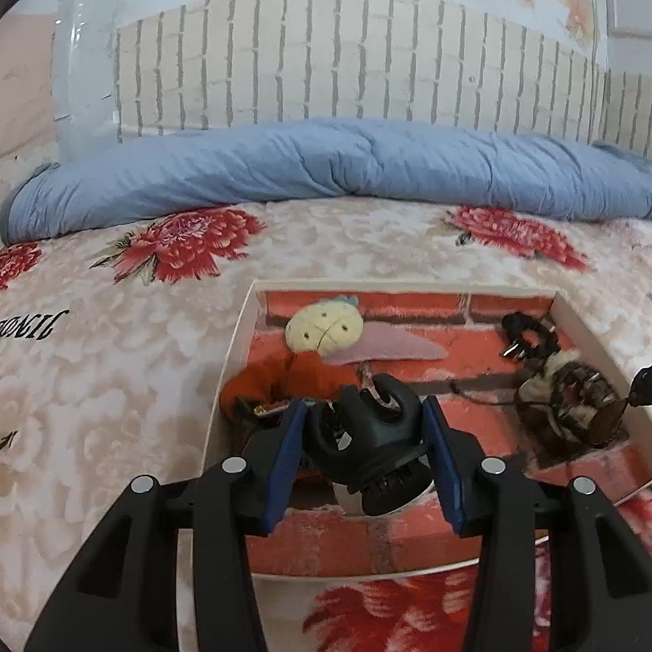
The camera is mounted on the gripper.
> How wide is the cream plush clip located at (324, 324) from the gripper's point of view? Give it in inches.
Approx. 2.3 in.
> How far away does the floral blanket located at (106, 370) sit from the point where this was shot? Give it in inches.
Approx. 8.5 in.
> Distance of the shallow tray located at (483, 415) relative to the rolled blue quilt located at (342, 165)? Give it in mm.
Approx. 502 mm.
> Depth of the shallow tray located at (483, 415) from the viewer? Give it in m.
Approx. 0.220 m.
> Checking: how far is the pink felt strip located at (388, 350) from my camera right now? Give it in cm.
Approx. 24.5 cm.
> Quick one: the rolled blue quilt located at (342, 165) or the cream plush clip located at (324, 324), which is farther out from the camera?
The rolled blue quilt.
